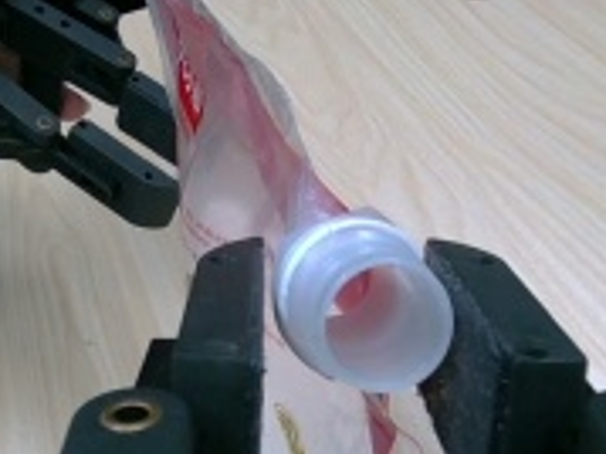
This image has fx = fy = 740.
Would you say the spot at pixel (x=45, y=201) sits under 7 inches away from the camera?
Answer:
Nope.
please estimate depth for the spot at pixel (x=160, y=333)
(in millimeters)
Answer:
About 328 millimeters.
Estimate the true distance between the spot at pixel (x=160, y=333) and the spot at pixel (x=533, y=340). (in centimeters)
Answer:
I'd say 26.8 centimeters.
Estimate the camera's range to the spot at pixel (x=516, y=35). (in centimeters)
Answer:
The camera is 46.6 centimeters from the spot at pixel (x=516, y=35).
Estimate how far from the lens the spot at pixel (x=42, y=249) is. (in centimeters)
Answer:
37.1 centimeters or so.
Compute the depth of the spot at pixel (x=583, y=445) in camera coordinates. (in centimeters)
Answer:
Depth: 7.0 centimeters.
